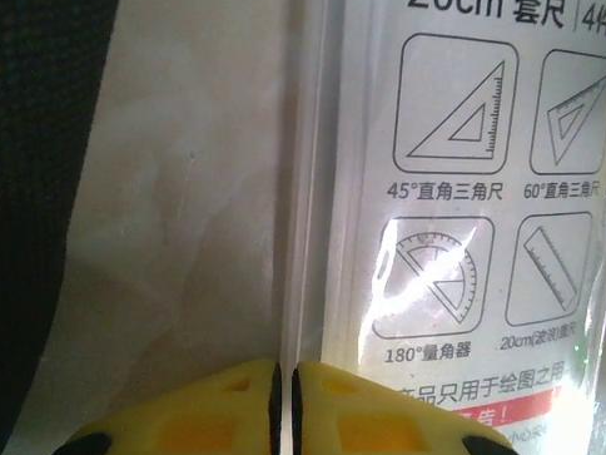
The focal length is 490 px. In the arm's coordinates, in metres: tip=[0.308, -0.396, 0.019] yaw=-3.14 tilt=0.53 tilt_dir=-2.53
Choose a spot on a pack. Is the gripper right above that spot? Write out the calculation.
Pack: pixel (481, 151)
Where the gripper would land: (283, 380)
Offset right in the image: about 0.035 m
Offset up in the image: about 0.044 m
Image right, in the arm's axes = (cos(yaw), sin(yaw)) = (cos(-3.14), sin(-3.14)) = (-1.000, -0.002)
Image up, in the arm's axes = (-sin(yaw), cos(yaw)) = (0.002, -1.000)
Move = offset right * image right + offset up * image up = 0.035 * (-1.000, -0.002) + 0.044 * (0.002, -1.000) = (-0.035, -0.044) m
New position = tip + move = (0.308, -0.396) + (-0.035, -0.044) = (0.273, -0.440) m
Distance to move = sqrt((-0.035)^2 + (-0.044)^2) = 0.056 m
Lined up (within 0.02 m)? 0.056 >= 0.02, so no
